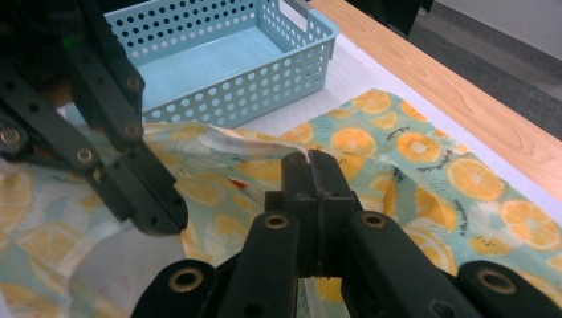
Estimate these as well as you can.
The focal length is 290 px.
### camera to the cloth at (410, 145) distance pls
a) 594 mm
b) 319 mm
b)

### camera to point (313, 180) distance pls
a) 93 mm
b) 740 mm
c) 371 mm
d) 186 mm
a)

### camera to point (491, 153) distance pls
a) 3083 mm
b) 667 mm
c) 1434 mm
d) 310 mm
d)

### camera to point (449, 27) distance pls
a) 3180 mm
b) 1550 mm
b)

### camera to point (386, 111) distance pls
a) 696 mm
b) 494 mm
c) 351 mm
c)

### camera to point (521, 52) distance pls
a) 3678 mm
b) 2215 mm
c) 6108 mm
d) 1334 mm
d)

